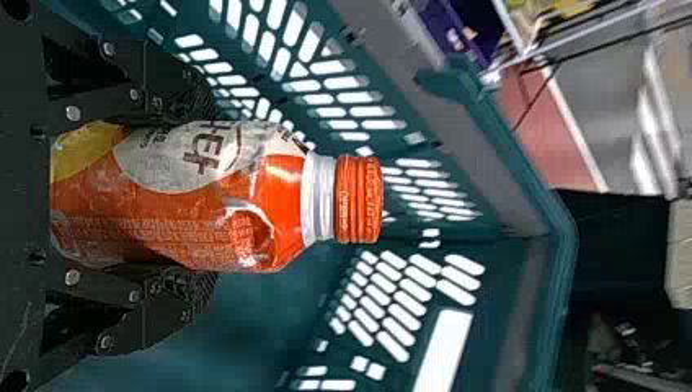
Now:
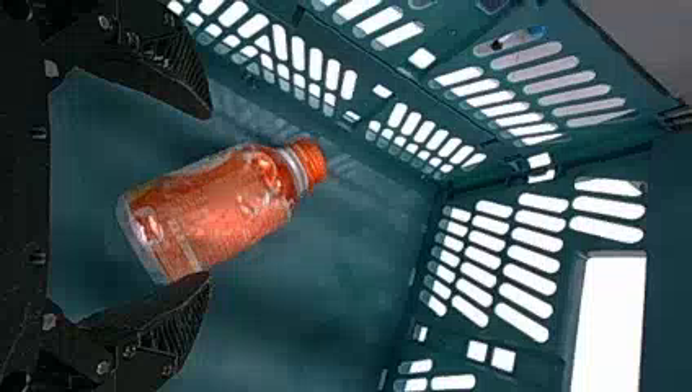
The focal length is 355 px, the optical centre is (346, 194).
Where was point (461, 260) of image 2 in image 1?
[362, 293]
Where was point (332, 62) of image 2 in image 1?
[299, 133]
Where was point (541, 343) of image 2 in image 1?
[402, 363]
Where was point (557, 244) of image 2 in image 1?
[427, 296]
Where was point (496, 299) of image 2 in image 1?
[380, 328]
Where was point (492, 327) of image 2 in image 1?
[373, 347]
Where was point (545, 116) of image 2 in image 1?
[436, 209]
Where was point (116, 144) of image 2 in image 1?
hidden
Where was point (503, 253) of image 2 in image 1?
[392, 295]
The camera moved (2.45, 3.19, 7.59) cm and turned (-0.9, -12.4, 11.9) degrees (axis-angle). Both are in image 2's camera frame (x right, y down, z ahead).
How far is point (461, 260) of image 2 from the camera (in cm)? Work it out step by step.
In image 1: (362, 293)
Lens distortion: small
With the camera's turn undone = (362, 293) rotated by (0.9, 12.4, -11.9) degrees = (461, 277)
Disparity in y = 277 - 260 = 17 px
Pixels from centre = 277 - 194 = 83 px
Depth = (focal length * move down - pixels from centre * move ahead) / disparity = (355 * 3.19 - 83 * 7.59) / 17 = (1132.45 - 629.97) / 17 = 502.48 / 17 = 29.6 cm
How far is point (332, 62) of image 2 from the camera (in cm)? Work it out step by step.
In image 1: (299, 133)
Lens distortion: small
With the camera's turn undone = (299, 133) rotated by (0.9, 12.4, -11.9) degrees = (364, 131)
Disparity in y = 131 - 62 = 69 px
Pixels from centre = 131 - 194 = -63 px
Depth = (focal length * move down - pixels from centre * move ahead) / disparity = (355 * 3.19 - (-63) * 7.59) / 69 = (1132.45 - (-478.17)) / 69 = 1610.62 / 69 = 23.3 cm
